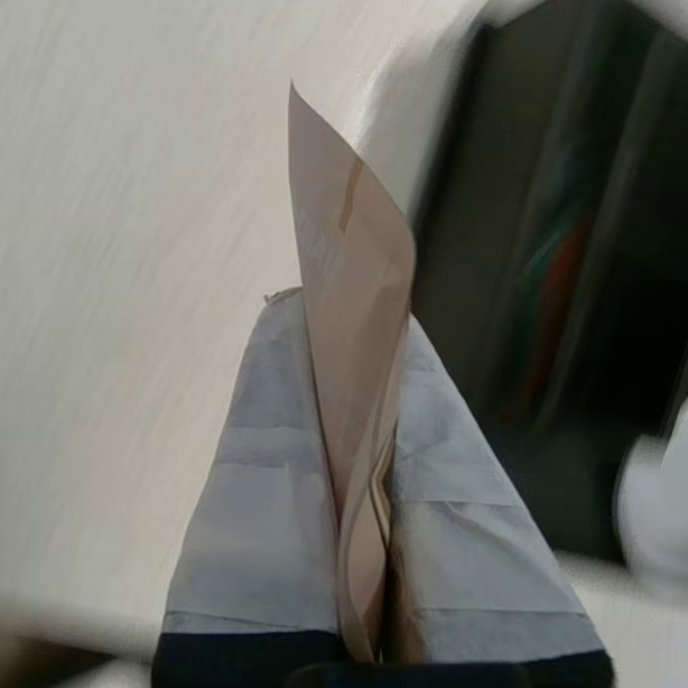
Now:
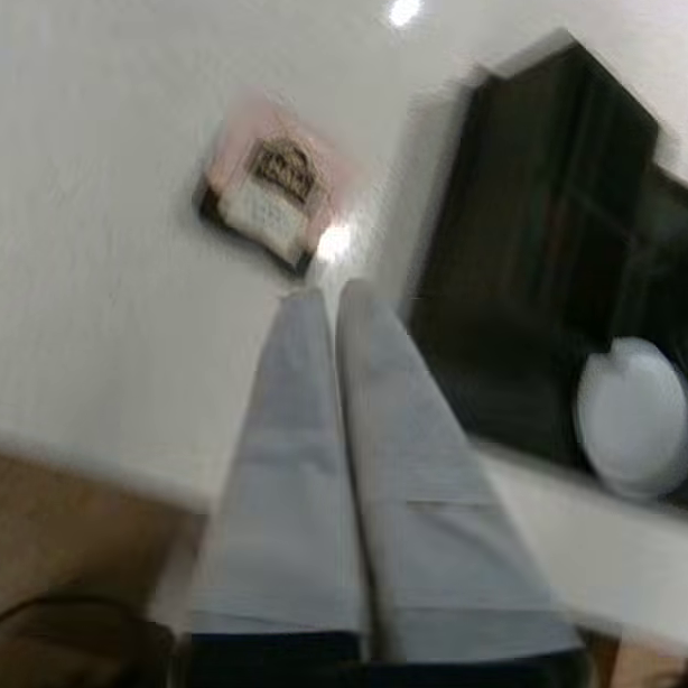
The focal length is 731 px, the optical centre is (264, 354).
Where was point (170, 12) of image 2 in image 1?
out of view
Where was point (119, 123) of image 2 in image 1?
out of view
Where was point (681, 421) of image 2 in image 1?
out of view
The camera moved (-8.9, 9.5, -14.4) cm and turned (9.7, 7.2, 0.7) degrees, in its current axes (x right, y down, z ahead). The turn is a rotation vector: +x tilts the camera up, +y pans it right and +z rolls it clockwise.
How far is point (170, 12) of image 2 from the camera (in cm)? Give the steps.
Match in image 1: out of view, so can't triangulate
Estimated depth ~ 44.9 cm
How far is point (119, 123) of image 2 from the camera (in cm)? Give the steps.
Match in image 1: out of view, so can't triangulate
Estimated depth ~ 43.2 cm
